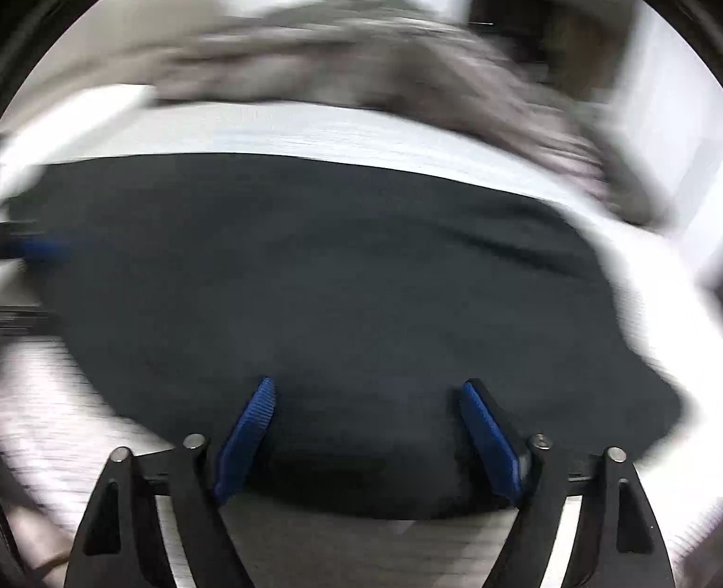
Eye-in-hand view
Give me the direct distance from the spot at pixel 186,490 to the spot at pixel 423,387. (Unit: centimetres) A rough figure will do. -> 10 cm
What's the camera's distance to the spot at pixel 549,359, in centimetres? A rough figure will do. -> 13 cm
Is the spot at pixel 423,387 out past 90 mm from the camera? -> yes
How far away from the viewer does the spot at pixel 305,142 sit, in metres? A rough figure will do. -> 0.34 m
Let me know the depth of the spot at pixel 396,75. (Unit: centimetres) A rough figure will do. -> 51 cm
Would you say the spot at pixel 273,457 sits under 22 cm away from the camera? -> yes
